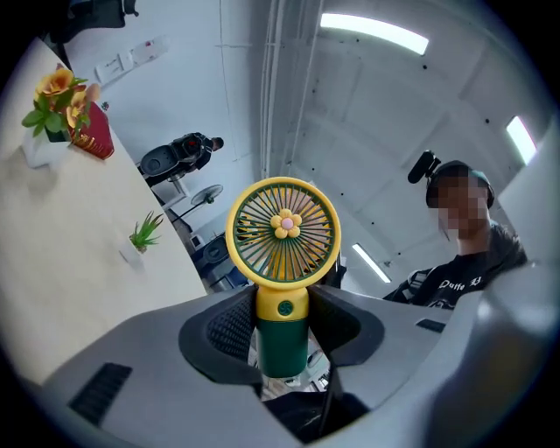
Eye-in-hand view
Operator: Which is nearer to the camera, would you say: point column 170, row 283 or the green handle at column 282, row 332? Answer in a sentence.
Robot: The nearer to the camera, of point column 170, row 283 and the green handle at column 282, row 332, is the green handle at column 282, row 332.
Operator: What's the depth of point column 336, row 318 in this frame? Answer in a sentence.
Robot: From where the picture was taken, point column 336, row 318 is about 0.06 m away.
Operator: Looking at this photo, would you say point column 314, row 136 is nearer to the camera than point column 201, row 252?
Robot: no
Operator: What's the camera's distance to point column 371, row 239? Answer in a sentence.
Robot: The distance between the camera and point column 371, row 239 comes out to 3.44 m.
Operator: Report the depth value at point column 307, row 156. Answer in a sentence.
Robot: The range from the camera to point column 307, row 156 is 3.62 m.
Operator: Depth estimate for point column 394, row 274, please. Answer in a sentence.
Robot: The depth of point column 394, row 274 is 3.29 m.
